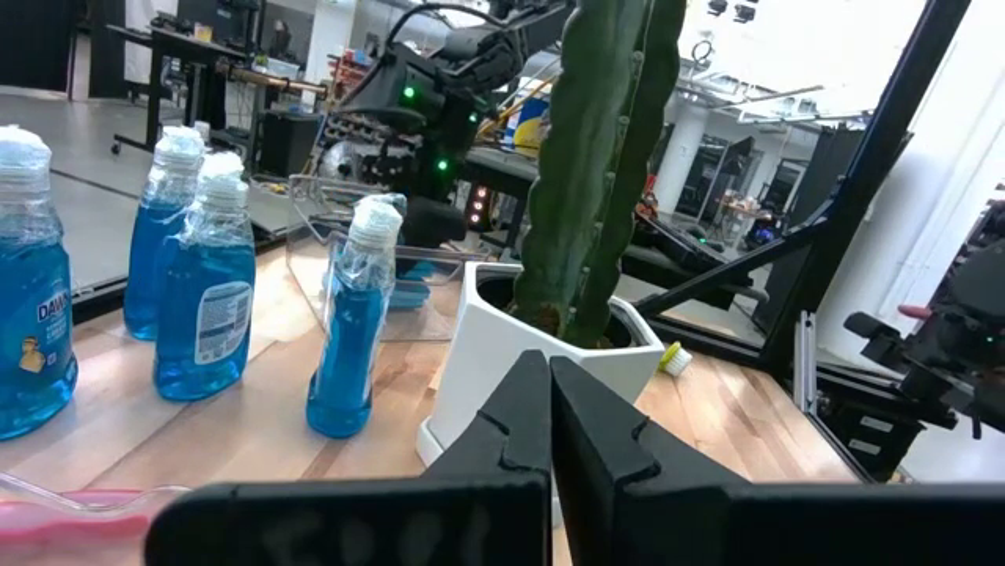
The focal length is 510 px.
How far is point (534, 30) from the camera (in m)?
0.512
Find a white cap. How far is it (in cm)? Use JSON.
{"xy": [374, 225], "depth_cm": 31.7}
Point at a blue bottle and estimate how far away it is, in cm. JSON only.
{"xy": [204, 324], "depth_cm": 34.5}
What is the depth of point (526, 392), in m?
0.085
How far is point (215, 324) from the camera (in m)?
0.349
